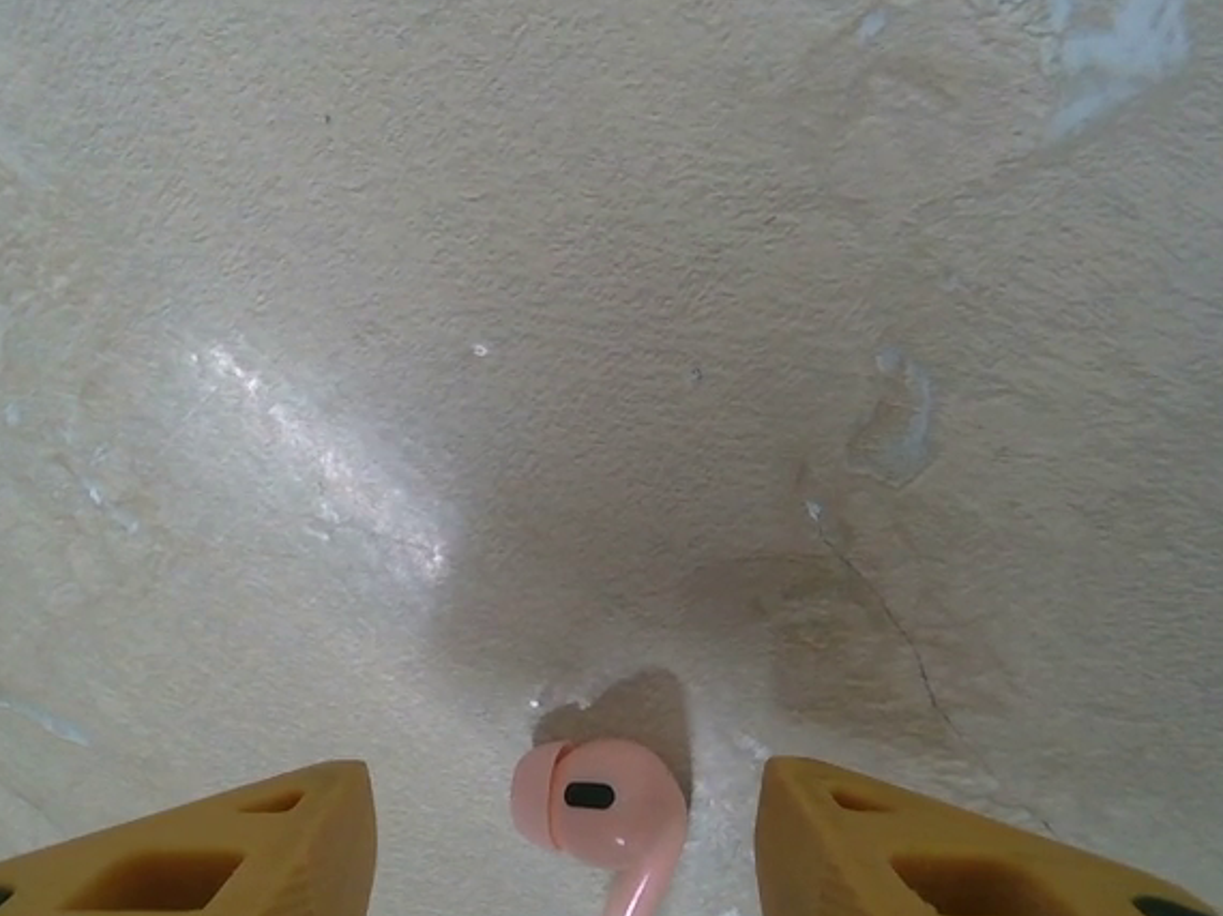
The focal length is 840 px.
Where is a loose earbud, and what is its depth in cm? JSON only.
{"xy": [599, 816], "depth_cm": 10.4}
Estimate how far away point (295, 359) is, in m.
0.107
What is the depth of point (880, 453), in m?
0.094
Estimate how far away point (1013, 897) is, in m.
0.070
